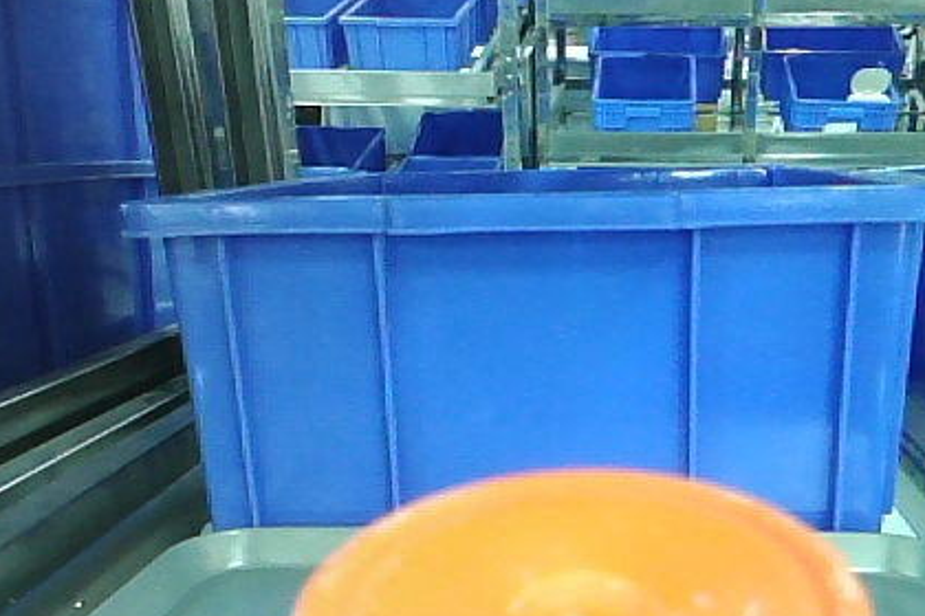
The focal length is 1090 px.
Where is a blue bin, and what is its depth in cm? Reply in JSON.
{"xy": [379, 368], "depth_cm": 49.3}
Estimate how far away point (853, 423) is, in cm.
49.4
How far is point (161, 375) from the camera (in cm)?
90.1
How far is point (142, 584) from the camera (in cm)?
45.5
